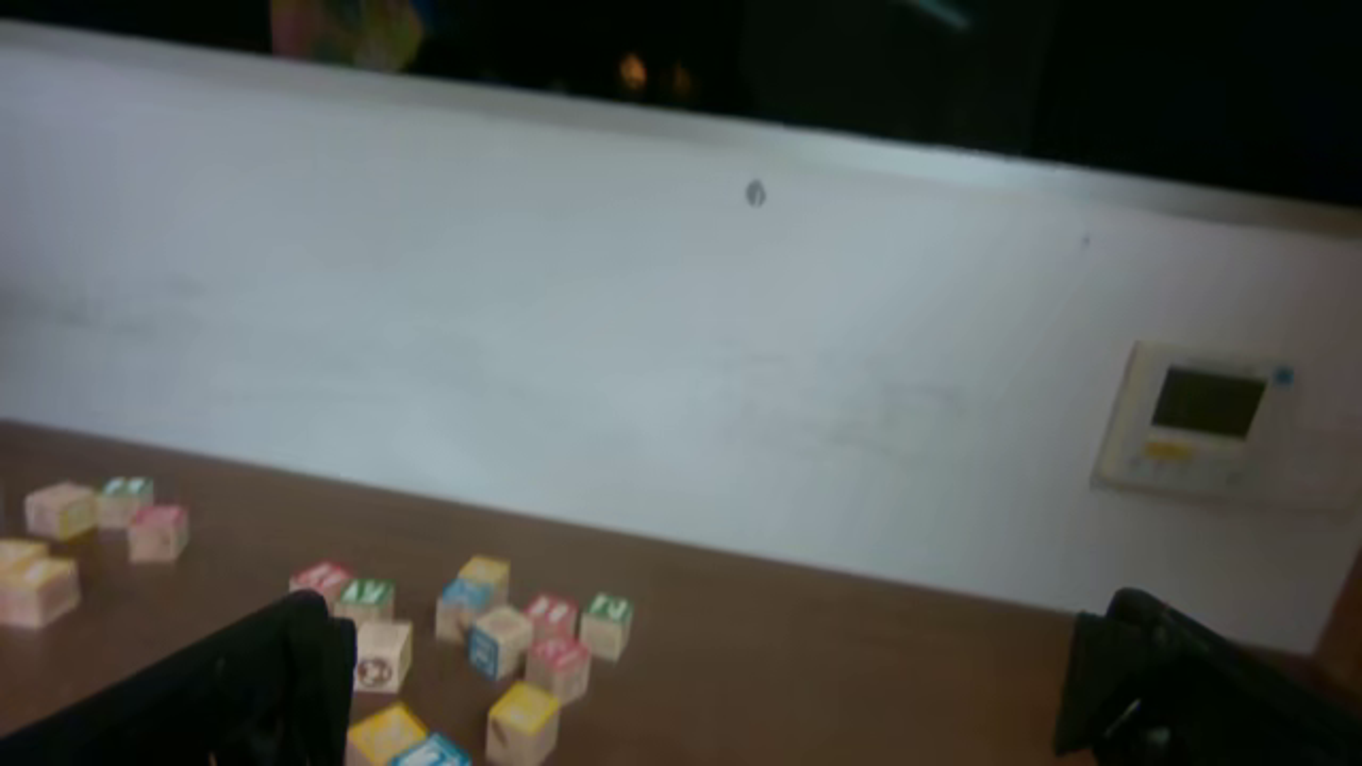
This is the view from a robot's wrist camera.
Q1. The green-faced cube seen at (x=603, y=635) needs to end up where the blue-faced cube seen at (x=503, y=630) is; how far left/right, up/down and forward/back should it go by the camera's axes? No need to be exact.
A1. 63 mm left, 15 mm up, 32 mm back

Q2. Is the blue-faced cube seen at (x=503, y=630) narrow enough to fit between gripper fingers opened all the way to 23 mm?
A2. no

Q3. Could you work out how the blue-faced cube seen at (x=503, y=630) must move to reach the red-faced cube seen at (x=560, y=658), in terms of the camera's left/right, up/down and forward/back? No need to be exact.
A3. 41 mm right, 12 mm down, 16 mm back

